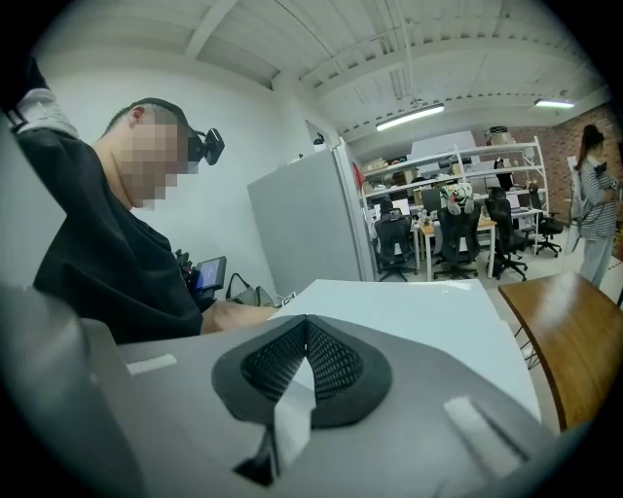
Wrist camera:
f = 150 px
1. Is it the case that the spot at pixel column 211, row 166 is closer to the camera than the spot at pixel column 319, row 302?
No
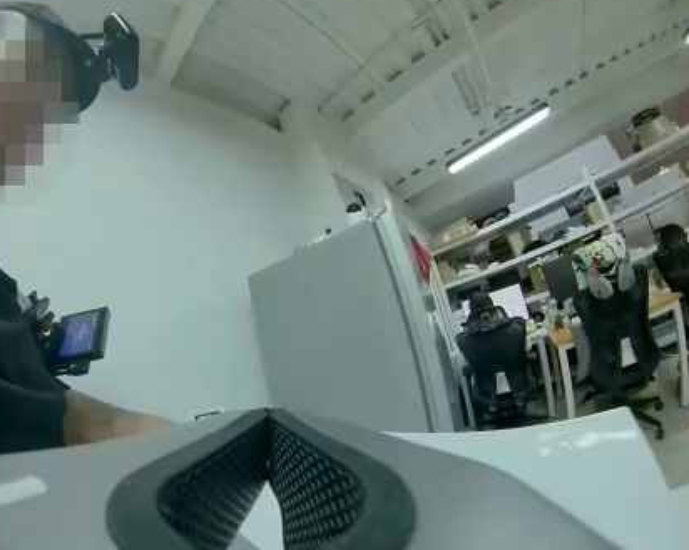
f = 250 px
2. Is it the case that the spot at pixel column 485, row 311 is closer to the camera than the spot at pixel column 59, row 233?
No
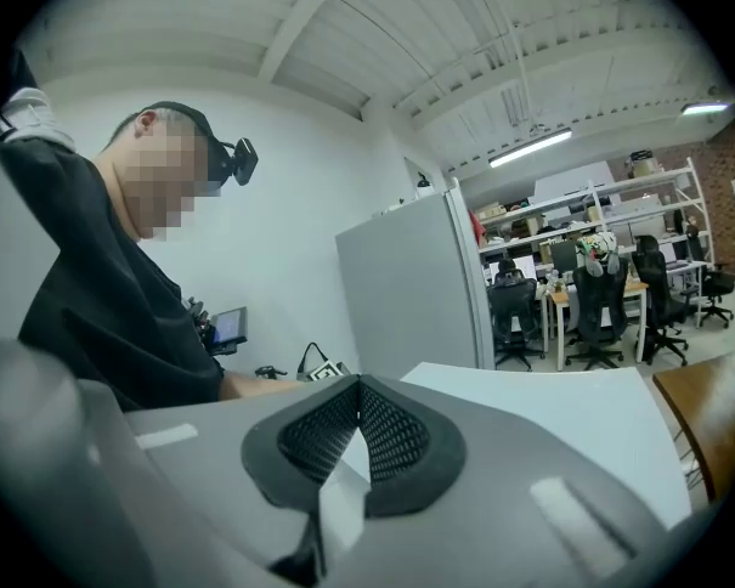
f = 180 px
3. Is it the case that the spot at pixel column 403, row 335 is closer to the camera than the spot at pixel column 346, row 188?
Yes
